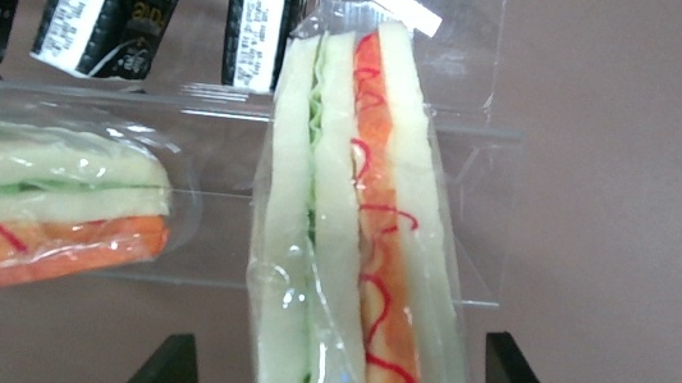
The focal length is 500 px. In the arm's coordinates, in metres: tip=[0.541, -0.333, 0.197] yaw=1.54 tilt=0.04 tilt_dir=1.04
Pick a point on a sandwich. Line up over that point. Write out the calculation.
Sandwich: pixel (352, 283)
Where the gripper would land: (345, 338)
Offset right in the image ≈ 0.003 m
Offset up in the image ≈ 0.027 m
Image right, in the arm's axes = (cos(yaw), sin(yaw)) = (cos(1.54), sin(1.54)) = (0.031, 1.000)
Image up, in the arm's axes = (-sin(yaw), cos(yaw)) = (-1.000, 0.031)
Move = offset right * image right + offset up * image up = 0.003 * (0.031, 1.000) + 0.027 * (-1.000, 0.031) = (-0.027, 0.004) m
New position = tip + move = (0.541, -0.333) + (-0.027, 0.004) = (0.514, -0.329) m
Distance to move = sqrt((-0.027)^2 + 0.004^2) = 0.027 m
Lined up to begin with (within 0.02 m)? 0.027 >= 0.02, so no
